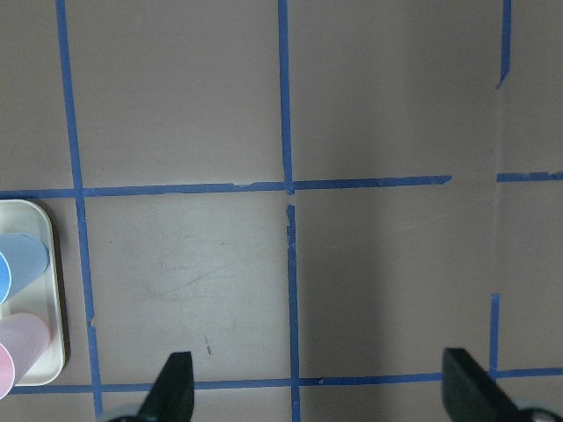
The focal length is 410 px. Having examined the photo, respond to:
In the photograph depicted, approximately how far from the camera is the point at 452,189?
469 millimetres

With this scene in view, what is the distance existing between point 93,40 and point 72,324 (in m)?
0.329

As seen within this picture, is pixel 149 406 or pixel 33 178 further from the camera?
pixel 33 178

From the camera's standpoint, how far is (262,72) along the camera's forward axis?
0.452 metres

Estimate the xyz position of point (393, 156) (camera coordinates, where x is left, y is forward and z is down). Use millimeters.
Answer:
(-125, 464, -65)

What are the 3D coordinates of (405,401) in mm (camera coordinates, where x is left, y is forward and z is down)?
(-150, 502, 233)

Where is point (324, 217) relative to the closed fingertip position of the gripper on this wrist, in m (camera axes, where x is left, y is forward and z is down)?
(-0.034, 0.312, -0.052)

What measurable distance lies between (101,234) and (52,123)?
5.33 inches

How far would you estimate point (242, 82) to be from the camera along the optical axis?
453 mm

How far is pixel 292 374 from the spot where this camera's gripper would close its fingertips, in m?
0.364

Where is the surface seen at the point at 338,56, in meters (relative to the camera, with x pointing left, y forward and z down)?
(-0.060, 0.450, -0.172)

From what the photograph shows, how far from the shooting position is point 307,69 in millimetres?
452

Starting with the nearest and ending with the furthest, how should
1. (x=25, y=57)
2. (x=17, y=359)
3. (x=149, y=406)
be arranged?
(x=149, y=406)
(x=17, y=359)
(x=25, y=57)

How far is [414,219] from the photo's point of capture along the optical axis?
0.473 meters

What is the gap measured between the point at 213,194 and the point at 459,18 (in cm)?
33.5

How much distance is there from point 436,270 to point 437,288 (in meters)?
0.023

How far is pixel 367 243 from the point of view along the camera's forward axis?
0.477 m

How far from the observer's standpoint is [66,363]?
493 mm

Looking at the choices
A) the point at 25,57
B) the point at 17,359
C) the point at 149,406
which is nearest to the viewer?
the point at 149,406

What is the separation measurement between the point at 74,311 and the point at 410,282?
401 mm

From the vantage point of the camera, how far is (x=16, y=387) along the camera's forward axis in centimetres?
49.7

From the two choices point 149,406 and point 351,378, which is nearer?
point 149,406

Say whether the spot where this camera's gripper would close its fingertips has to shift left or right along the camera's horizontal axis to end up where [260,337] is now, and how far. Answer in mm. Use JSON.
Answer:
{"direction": "left", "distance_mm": 40}

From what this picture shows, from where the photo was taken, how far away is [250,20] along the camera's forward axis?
445 mm

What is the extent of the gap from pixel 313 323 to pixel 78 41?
415 mm

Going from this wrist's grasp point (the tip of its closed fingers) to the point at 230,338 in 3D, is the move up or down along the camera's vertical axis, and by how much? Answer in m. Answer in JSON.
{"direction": "down", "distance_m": 0.093}
